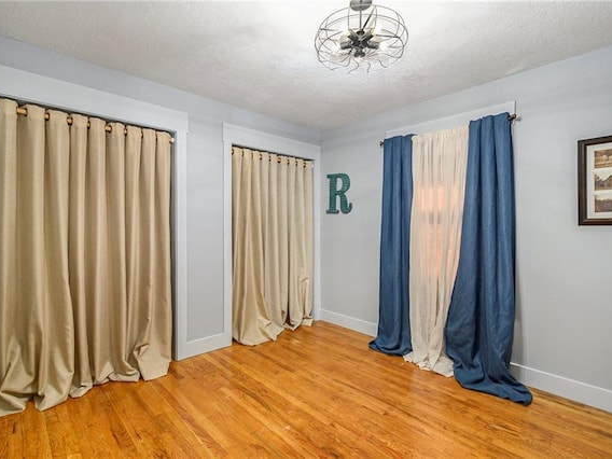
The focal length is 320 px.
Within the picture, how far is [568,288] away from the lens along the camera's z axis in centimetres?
247

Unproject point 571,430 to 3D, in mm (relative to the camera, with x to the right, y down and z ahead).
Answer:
(1686, 1277, 2080)

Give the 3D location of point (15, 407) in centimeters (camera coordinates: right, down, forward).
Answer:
(-197, 121, 213)

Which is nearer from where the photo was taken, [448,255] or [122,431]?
[122,431]

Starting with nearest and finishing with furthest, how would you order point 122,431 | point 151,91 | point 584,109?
point 122,431
point 584,109
point 151,91

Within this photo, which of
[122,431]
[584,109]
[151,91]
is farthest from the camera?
[151,91]

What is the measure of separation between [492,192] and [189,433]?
9.46 feet

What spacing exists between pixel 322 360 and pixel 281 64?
264 cm

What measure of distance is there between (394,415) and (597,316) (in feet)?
5.34

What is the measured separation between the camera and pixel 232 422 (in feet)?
6.89

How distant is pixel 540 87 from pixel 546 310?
5.78 feet

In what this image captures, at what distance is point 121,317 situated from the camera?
266 centimetres

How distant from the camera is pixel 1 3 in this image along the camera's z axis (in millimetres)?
1826

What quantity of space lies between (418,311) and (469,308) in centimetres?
50

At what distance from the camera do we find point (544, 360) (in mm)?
2571

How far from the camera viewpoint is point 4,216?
214 cm

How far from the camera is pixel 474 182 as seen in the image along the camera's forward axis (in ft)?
9.18

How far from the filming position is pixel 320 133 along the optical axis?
4.37m

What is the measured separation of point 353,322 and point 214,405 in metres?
2.08

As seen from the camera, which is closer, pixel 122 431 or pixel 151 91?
pixel 122 431

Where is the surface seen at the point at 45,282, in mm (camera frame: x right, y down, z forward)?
(-1933, 396, 2337)

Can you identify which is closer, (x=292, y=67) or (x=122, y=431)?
(x=122, y=431)

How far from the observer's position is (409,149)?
3318 mm
